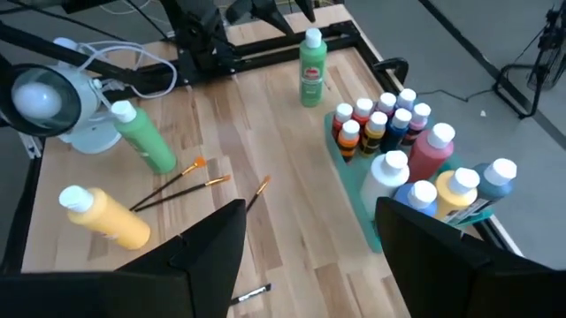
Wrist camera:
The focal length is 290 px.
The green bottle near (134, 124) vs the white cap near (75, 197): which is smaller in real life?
The white cap
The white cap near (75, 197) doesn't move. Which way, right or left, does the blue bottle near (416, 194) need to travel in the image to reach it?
Left
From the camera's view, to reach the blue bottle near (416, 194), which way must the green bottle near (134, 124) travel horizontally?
Right
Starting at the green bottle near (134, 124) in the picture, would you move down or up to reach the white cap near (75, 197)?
Down
